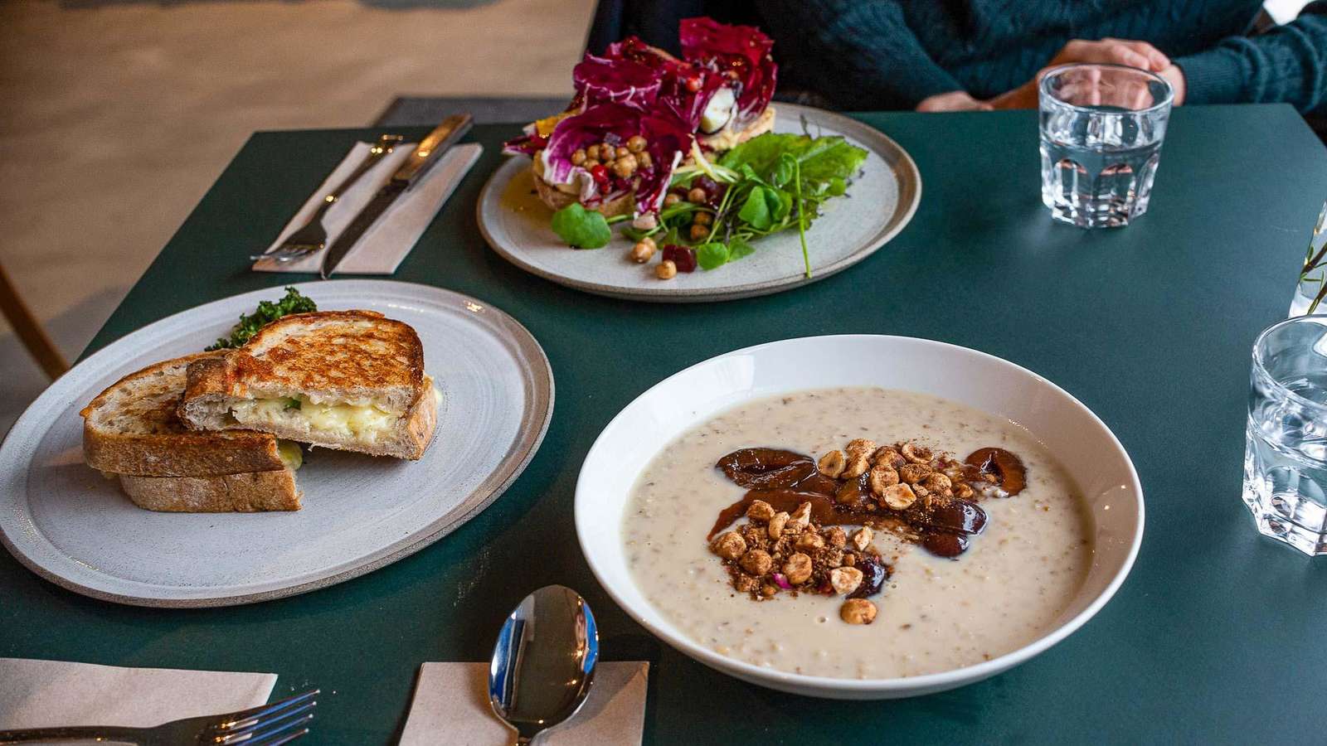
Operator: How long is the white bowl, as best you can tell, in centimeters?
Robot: 24.0 cm
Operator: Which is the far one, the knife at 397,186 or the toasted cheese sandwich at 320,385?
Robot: The knife
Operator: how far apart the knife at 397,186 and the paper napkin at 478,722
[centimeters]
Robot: 46.0 cm
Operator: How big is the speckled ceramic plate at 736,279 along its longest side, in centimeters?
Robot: 24.4 cm
